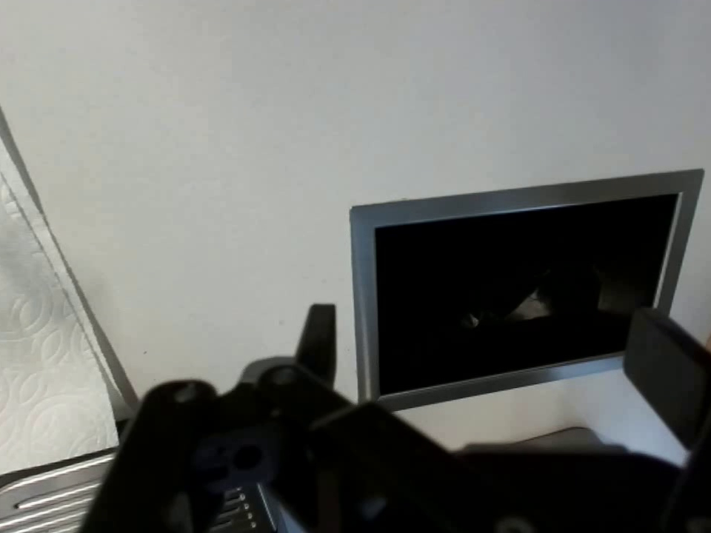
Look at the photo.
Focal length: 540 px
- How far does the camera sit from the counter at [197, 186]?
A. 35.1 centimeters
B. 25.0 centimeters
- A
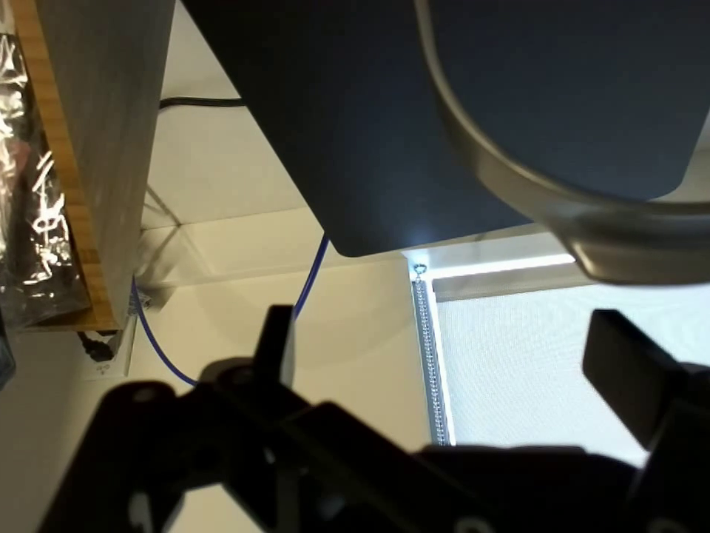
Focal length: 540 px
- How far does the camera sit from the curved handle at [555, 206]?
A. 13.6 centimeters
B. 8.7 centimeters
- A
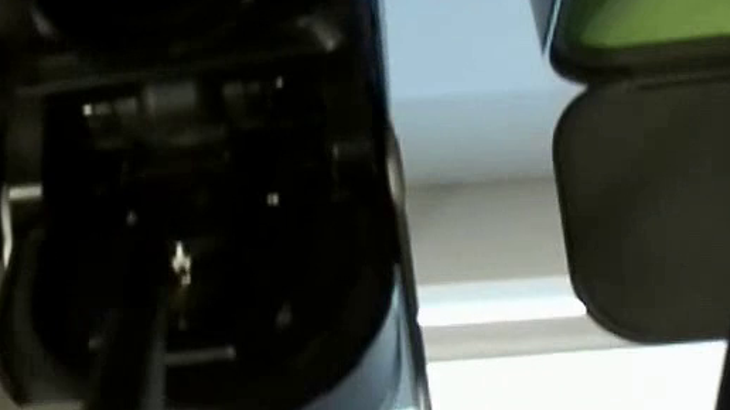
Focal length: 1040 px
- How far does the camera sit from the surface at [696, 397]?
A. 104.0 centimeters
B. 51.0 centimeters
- A
